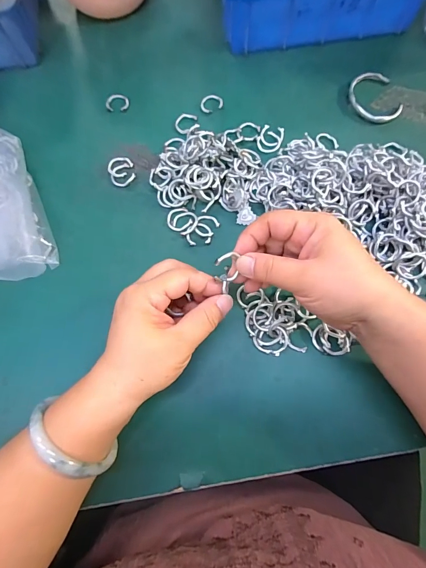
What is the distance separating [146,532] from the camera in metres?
0.273

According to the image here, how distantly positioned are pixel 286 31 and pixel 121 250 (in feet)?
1.038

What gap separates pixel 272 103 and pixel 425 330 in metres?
0.295

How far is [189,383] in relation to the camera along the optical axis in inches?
11.12

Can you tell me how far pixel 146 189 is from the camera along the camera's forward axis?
0.340 meters

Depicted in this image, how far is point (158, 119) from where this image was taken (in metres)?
0.367

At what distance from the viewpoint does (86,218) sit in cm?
33.4

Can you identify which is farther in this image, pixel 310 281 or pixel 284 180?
pixel 284 180

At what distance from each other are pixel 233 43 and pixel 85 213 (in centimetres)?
26.6

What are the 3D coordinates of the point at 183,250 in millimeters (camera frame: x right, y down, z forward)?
(-30, -33, 320)

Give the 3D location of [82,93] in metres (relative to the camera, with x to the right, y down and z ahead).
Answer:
(-0.156, -0.228, 0.384)

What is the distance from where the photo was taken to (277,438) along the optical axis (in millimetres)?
270

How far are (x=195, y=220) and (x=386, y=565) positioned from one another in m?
0.293

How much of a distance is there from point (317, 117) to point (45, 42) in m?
0.352

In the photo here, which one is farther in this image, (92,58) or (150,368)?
(92,58)

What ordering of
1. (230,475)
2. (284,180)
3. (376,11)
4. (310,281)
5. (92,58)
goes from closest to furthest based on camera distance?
(310,281) < (230,475) < (284,180) < (376,11) < (92,58)

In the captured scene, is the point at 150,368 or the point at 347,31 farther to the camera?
the point at 347,31

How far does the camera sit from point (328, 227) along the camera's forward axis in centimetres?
21.4

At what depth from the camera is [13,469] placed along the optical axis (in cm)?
21.4

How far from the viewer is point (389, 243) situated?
307 mm

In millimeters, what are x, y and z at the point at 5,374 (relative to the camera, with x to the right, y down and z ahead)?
(-188, 82, 291)

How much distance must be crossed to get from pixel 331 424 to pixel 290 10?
0.425 metres

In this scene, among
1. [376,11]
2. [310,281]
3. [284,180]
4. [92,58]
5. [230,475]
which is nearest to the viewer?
[310,281]
